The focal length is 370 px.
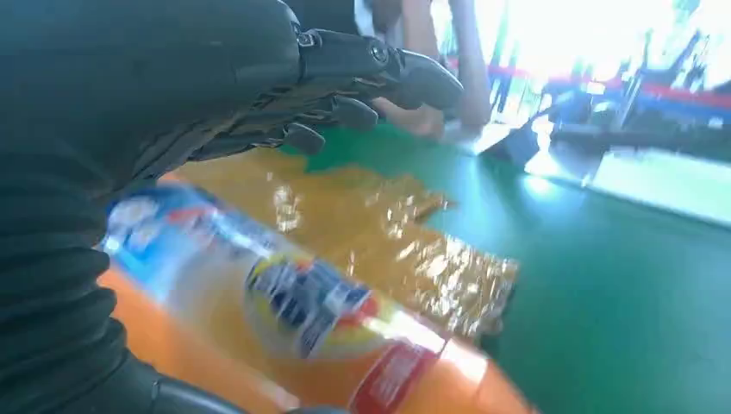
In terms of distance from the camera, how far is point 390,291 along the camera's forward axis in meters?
0.258

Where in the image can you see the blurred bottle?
(294, 320)

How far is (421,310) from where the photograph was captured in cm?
24.4
